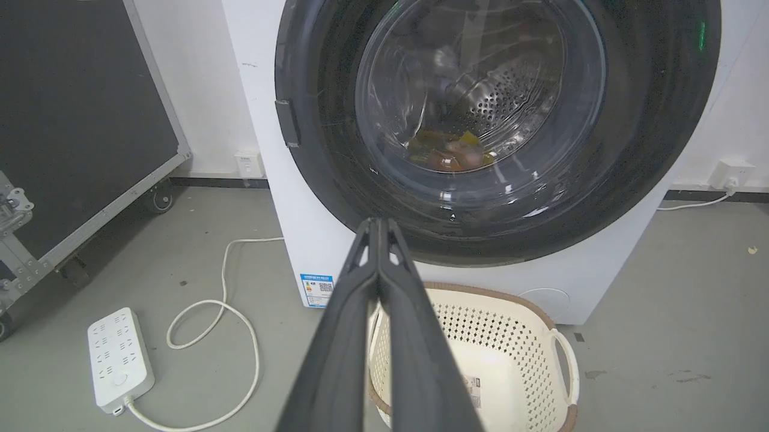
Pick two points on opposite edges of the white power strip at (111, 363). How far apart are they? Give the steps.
Physical span ≈ 11.3 cm
Endpoints: (91, 370), (146, 353)
Span in pixels = sqrt((146 - 91)^2 + (370 - 353)^2) = 58 px
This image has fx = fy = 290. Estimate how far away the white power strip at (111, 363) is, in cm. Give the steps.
Depth = focal length * physical span / span in pixels = 290 * 11.3 / 58 = 56.5 cm
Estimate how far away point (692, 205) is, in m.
0.95
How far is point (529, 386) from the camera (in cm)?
50.8
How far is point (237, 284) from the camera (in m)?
0.79
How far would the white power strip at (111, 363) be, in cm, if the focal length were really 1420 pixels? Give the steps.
Depth = focal length * physical span / span in pixels = 1420 * 11.3 / 58 = 276.7 cm
